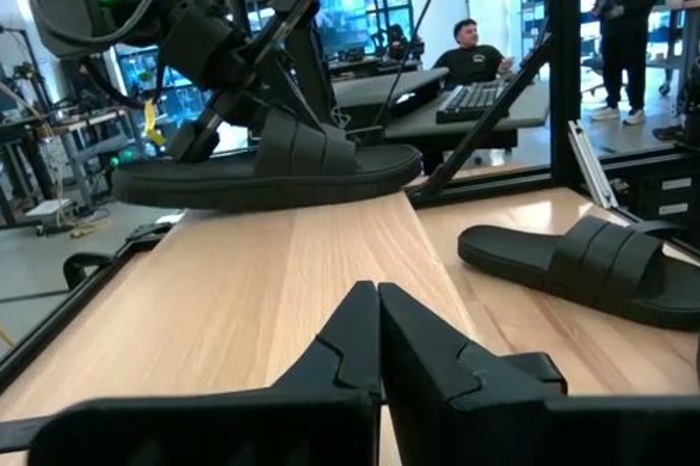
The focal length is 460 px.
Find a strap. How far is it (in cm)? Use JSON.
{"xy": [300, 150], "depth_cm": 38.0}
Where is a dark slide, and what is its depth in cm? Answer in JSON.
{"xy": [601, 267], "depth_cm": 41.4}
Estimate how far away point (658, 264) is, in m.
0.420
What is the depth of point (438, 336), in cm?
7.5
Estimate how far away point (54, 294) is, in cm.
272.5
